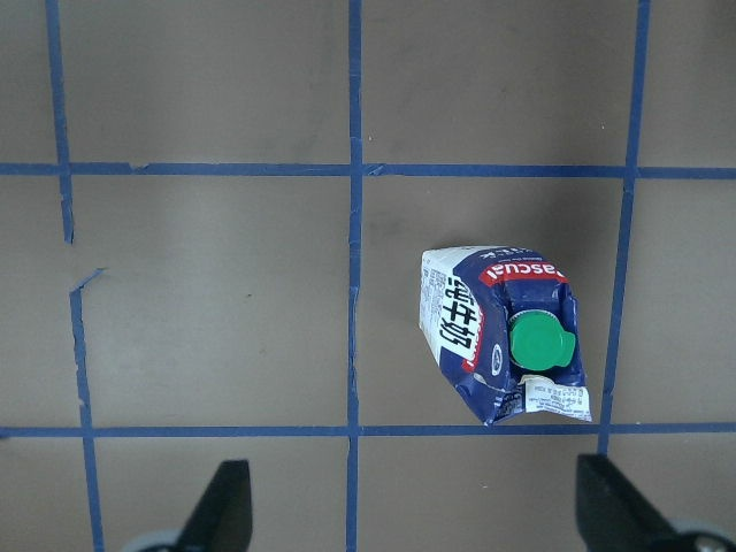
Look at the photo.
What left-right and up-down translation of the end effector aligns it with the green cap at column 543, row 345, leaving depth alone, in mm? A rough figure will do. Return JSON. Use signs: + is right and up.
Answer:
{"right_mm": 80, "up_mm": 6}
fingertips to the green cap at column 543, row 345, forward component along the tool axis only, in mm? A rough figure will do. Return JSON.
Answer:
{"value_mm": 128}
